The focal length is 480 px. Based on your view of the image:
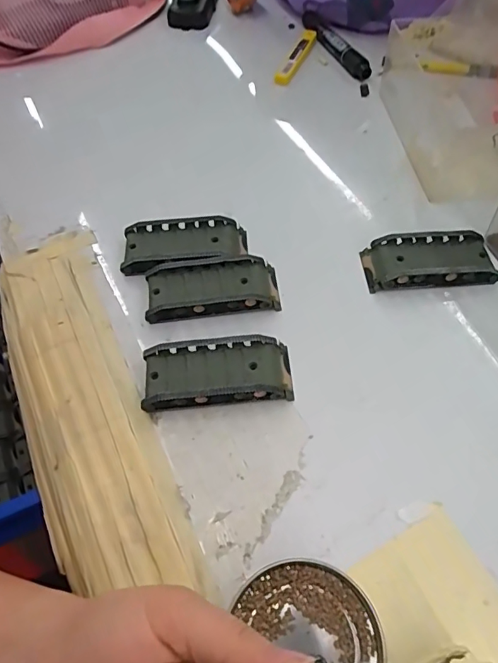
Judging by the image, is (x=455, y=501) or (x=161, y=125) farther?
(x=161, y=125)

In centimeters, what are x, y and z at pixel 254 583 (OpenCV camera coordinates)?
(0.3, 13.6, 25.6)

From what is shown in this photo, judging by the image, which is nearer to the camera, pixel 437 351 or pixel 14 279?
pixel 437 351

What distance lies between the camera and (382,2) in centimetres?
54.6

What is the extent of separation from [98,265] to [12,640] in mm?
260

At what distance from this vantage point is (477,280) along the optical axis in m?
0.362

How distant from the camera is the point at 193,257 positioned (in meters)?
0.369

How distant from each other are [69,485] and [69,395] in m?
0.060

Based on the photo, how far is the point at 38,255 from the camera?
39.8 cm

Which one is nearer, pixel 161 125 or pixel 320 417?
pixel 320 417

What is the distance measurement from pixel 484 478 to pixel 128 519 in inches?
8.43

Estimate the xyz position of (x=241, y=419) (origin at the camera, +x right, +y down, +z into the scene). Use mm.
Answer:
(-5, 58, 316)

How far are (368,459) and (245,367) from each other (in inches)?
3.85

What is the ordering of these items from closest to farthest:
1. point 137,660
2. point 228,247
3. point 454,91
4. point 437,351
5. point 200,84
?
point 137,660 → point 437,351 → point 228,247 → point 454,91 → point 200,84

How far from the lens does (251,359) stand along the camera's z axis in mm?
323

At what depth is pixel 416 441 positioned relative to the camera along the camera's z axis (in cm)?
30.6

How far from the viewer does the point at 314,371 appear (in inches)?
13.10

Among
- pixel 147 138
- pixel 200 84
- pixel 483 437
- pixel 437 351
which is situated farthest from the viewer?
pixel 147 138

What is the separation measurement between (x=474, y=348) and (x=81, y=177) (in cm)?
68.1

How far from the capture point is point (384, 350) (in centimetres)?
34.4

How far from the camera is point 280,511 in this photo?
280 mm

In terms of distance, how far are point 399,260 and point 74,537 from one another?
0.962ft

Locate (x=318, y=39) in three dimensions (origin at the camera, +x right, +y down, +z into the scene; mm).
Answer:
(81, -339, 562)
